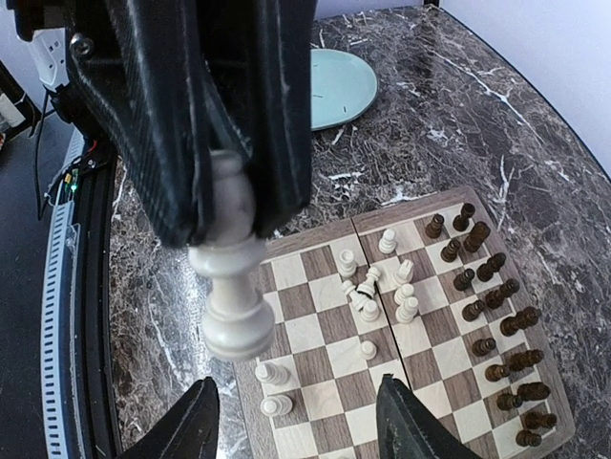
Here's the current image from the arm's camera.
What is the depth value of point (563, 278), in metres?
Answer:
0.280
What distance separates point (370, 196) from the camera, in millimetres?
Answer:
365
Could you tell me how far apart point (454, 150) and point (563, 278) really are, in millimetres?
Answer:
209
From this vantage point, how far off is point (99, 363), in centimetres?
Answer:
31.0
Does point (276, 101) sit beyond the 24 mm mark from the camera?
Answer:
yes
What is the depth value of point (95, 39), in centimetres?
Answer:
6.3
